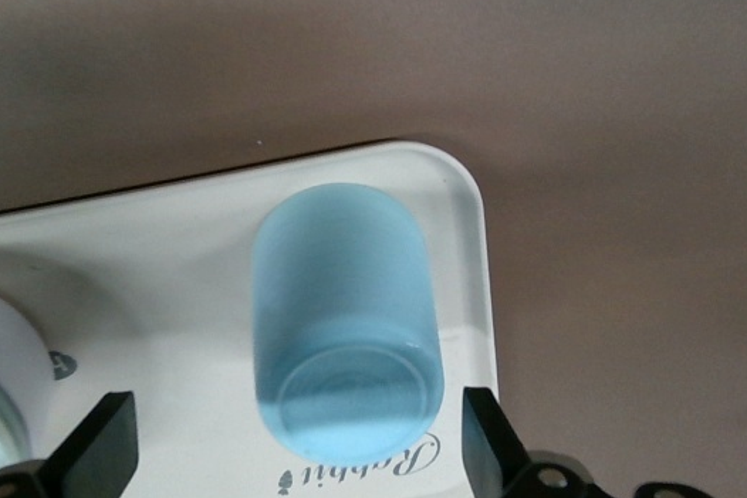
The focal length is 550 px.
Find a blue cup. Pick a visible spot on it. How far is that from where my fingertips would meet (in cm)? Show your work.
Where the fingertips would meet: pixel (302, 399), depth ≈ 16.4 cm
Blue cup: pixel (345, 307), depth ≈ 16.1 cm
Forward = object depth - fingertip depth = 16.1 - 16.4 = -0.3 cm
Right of the fingertips ≈ 1.3 cm
Down from the fingertips ≈ -2.9 cm
Straight-line distance = √(forward² + right² + down²) = √((-0.3)² + 1.3² + (-2.9)²) = 3.2 cm
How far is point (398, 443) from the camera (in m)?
0.16
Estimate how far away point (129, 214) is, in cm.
22.5
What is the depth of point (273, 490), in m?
0.28
